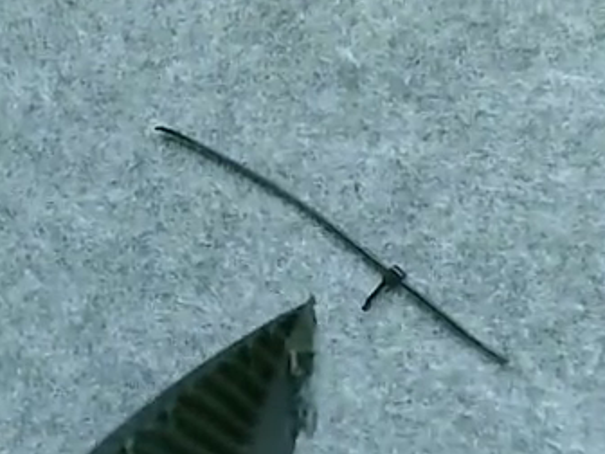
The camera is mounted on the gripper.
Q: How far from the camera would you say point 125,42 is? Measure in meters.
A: I'd estimate 0.223 m.
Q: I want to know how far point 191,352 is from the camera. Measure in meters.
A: I'd estimate 0.226 m.
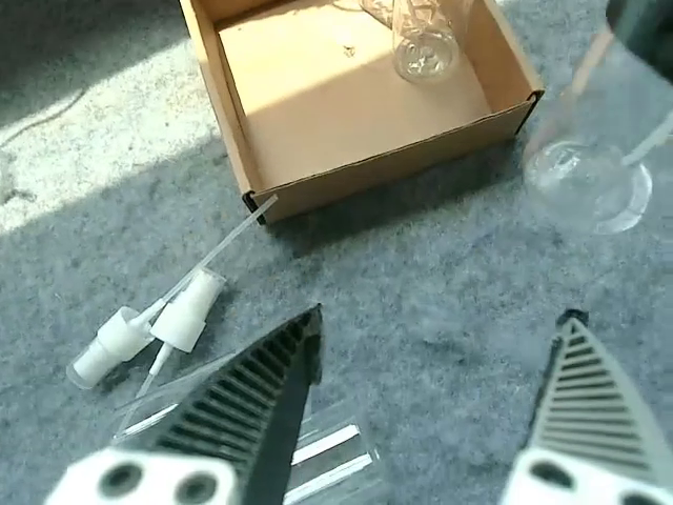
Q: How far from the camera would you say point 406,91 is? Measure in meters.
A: I'd estimate 0.279 m.
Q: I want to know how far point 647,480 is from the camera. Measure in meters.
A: I'd estimate 0.070 m.
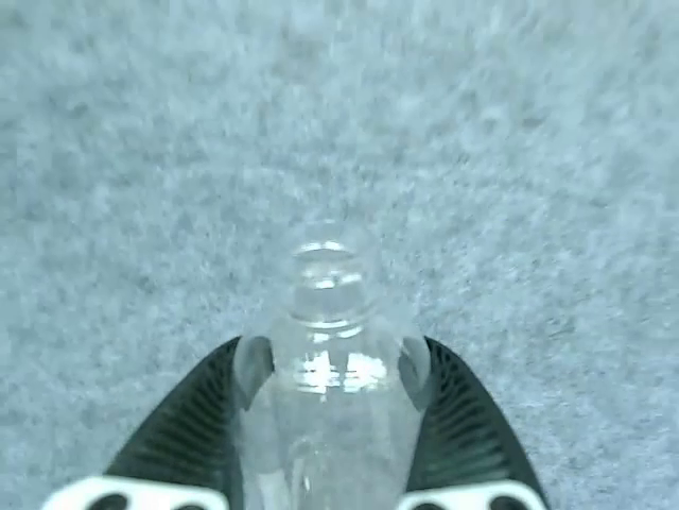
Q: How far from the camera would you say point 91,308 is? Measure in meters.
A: I'd estimate 0.167 m.
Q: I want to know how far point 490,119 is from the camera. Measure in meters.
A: I'd estimate 0.158 m.
